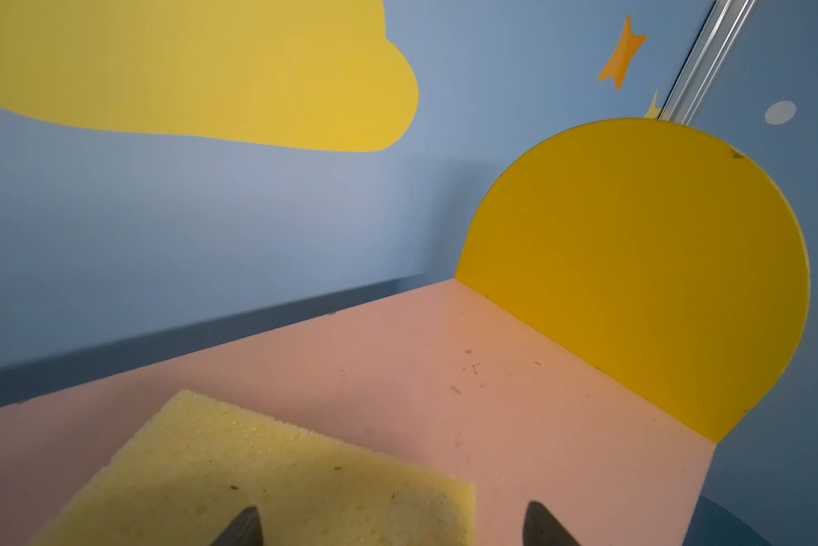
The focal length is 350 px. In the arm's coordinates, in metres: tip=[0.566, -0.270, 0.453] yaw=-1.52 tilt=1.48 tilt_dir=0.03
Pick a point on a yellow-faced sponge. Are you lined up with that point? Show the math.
Yellow-faced sponge: pixel (276, 505)
Where the gripper would land, going straight down: (380, 544)
Gap right in the picture ~ -0.030 m
Gap up in the picture ~ 0.007 m
Picture right, in the arm's axes = (cos(yaw), sin(yaw)) = (cos(-1.52), sin(-1.52)) = (0.051, -0.999)
Picture up, in the arm's axes = (-sin(yaw), cos(yaw)) = (0.999, 0.051)
Move = gap right * picture right + gap up * picture up = -0.030 * (0.051, -0.999) + 0.007 * (0.999, 0.051) = (0.005, 0.030) m
New position = tip + move = (0.566, -0.270) + (0.005, 0.030) = (0.571, -0.240) m
Length of the move = sqrt(0.005**2 + 0.030**2) = 0.030 m
Lined up (within 0.02 m)? 0.030 >= 0.02, so no
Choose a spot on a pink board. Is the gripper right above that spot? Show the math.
Pink board: pixel (438, 363)
Where the gripper would land, going straight down: (380, 544)
Gap right in the picture ~ 0.040 m
Gap up in the picture ~ 0.113 m
Picture right, in the arm's axes = (cos(yaw), sin(yaw)) = (cos(-1.52), sin(-1.52)) = (0.051, -0.999)
Picture up, in the arm's axes = (-sin(yaw), cos(yaw)) = (0.999, 0.051)
Move = gap right * picture right + gap up * picture up = 0.040 * (0.051, -0.999) + 0.113 * (0.999, 0.051) = (0.115, -0.034) m
New position = tip + move = (0.566, -0.270) + (0.115, -0.034) = (0.681, -0.304) m
Length of the move = sqrt(0.115**2 + (-0.034)**2) = 0.120 m
Lined up (within 0.02 m)? 0.120 >= 0.02, so no
